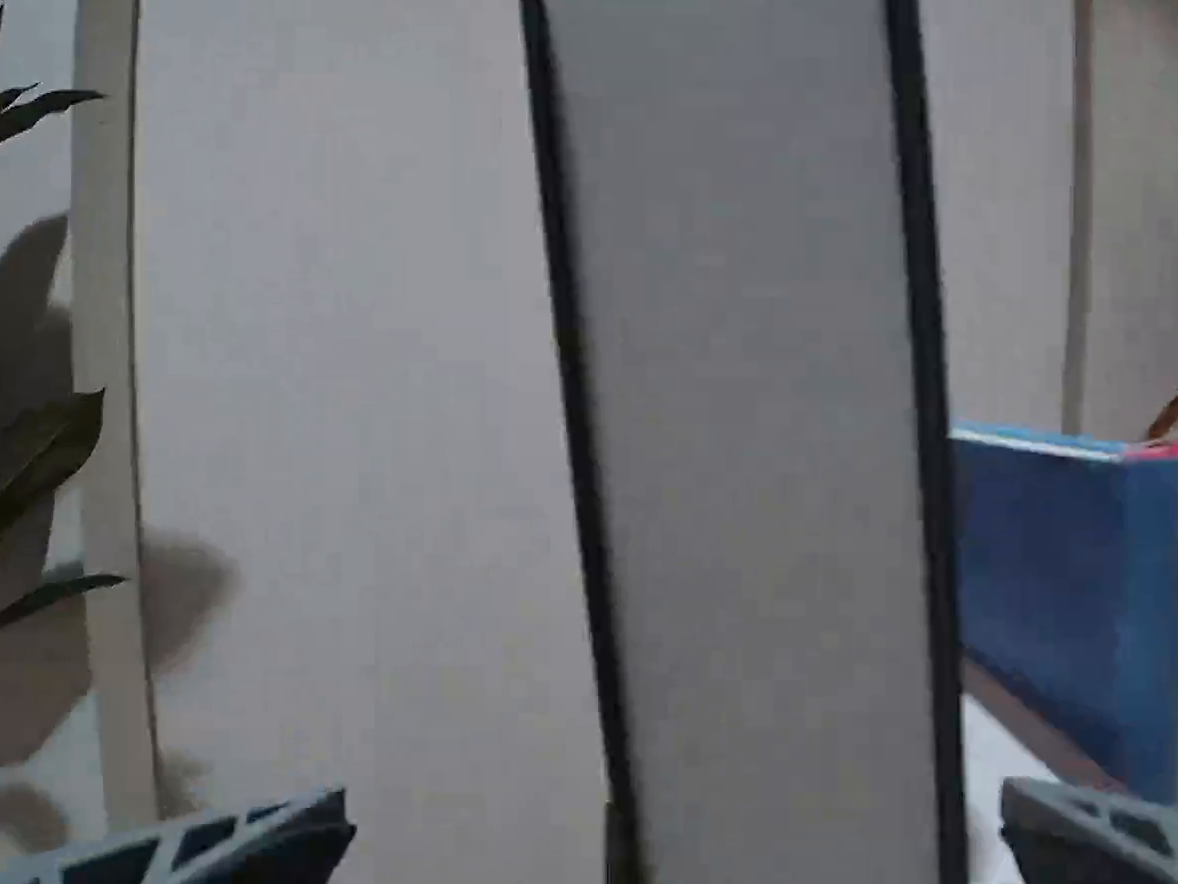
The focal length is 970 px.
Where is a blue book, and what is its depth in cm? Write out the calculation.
Pixel: (1069, 525)
Opposite edges: (1069, 437), (1069, 742)
Size in the image = 742 - 437 = 305 px
True size ~ 5.0 cm
Distance from the camera = focal length * true size / size in the image = 970 * 5.0 / 305 = 15.9 cm
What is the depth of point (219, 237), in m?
1.30
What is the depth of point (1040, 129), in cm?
129.0
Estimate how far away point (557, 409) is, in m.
1.41
